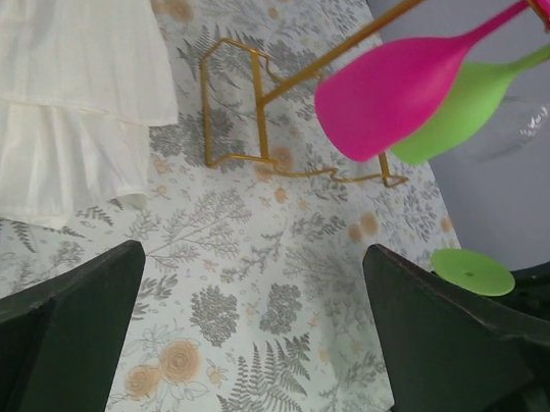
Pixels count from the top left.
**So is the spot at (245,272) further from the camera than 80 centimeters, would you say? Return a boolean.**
False

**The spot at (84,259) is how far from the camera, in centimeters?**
35.7 centimeters.

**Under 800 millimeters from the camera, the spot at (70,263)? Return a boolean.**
True

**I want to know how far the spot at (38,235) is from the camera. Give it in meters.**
0.339 meters.

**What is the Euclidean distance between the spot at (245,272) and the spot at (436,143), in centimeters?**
24.5 centimeters.

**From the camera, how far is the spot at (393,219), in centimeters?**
66.5 centimeters.

